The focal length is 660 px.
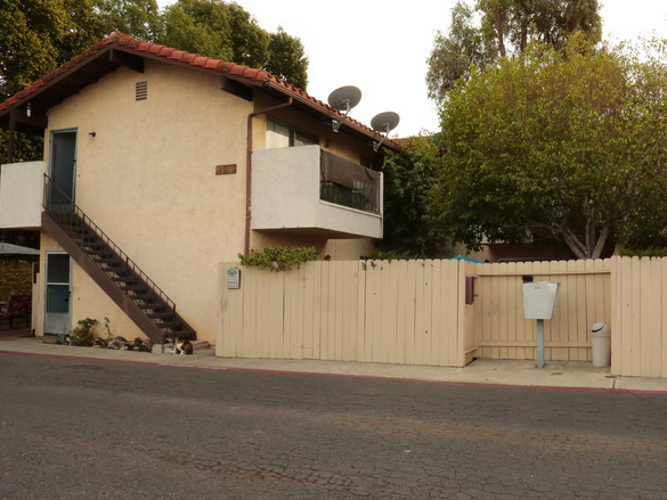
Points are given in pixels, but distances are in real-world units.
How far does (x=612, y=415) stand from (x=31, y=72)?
21472 mm

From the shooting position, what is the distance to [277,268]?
1344 centimetres

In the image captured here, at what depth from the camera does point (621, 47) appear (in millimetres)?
15935

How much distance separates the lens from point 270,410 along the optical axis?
8098 mm

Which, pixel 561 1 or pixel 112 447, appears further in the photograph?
pixel 561 1

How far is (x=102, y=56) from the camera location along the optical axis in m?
17.0

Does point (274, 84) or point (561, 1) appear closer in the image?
point (274, 84)

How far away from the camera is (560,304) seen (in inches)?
471

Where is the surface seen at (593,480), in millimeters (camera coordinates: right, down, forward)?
(1970, 1752, 4756)

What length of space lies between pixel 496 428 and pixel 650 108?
36.1ft

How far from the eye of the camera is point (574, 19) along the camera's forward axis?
85.1 ft

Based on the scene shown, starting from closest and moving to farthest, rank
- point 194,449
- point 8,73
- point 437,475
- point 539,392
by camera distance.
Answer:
1. point 437,475
2. point 194,449
3. point 539,392
4. point 8,73

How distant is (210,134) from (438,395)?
950 cm

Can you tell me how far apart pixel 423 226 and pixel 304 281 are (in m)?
7.18

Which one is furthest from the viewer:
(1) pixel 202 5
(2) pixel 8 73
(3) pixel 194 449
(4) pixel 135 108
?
(1) pixel 202 5

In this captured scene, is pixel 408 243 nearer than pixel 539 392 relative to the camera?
No

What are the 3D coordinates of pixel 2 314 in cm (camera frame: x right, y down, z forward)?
(-901, 181, 2006)

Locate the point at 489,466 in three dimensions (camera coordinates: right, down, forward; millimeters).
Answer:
(1287, 1782, 5279)

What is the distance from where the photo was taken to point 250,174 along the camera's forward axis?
50.1 feet

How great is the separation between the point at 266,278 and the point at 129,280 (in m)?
3.95

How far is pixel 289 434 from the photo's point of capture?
6.74 m

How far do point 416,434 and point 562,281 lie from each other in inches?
263

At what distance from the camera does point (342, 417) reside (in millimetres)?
7569
